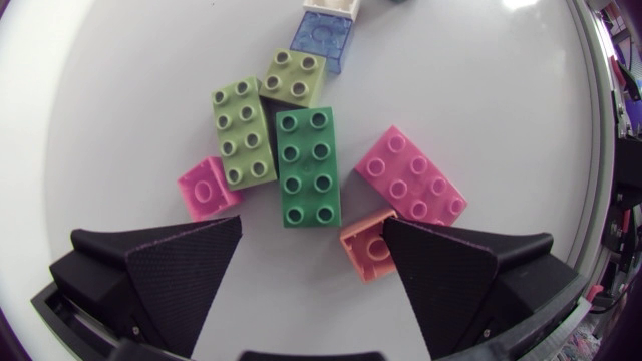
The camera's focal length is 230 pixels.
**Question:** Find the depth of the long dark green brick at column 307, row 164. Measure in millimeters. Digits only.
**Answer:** 116

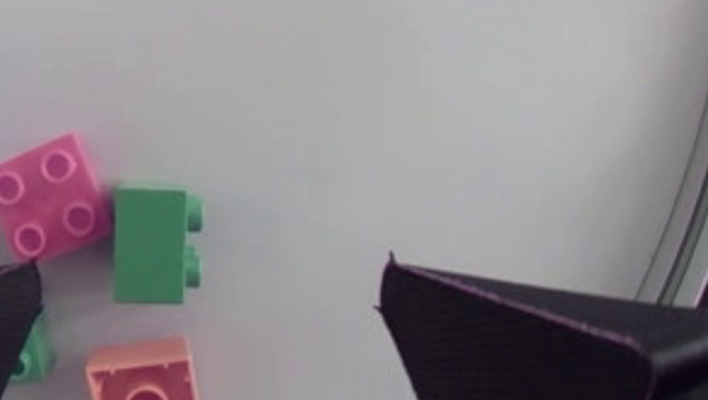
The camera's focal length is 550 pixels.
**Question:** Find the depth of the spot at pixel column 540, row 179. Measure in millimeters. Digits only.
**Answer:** 214

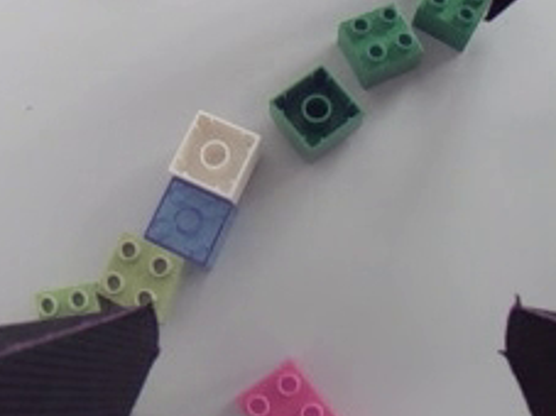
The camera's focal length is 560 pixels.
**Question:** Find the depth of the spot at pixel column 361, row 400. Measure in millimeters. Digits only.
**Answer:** 242

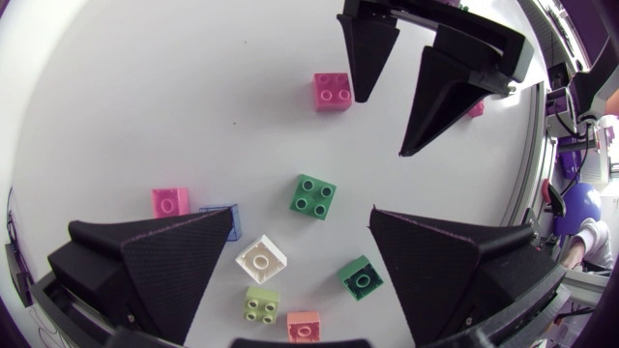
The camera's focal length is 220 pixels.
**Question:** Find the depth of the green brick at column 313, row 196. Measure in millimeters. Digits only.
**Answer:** 177

